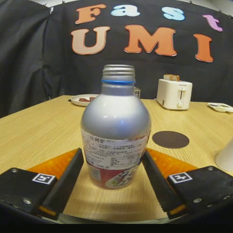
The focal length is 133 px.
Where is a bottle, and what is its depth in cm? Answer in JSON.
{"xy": [116, 128], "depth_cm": 10.9}
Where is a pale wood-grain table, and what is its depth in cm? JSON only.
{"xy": [28, 136], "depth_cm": 30.0}
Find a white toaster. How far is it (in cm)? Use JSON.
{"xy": [174, 94], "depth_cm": 52.6}
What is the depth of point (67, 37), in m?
0.90
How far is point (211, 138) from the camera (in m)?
0.28
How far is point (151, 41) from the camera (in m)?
0.74
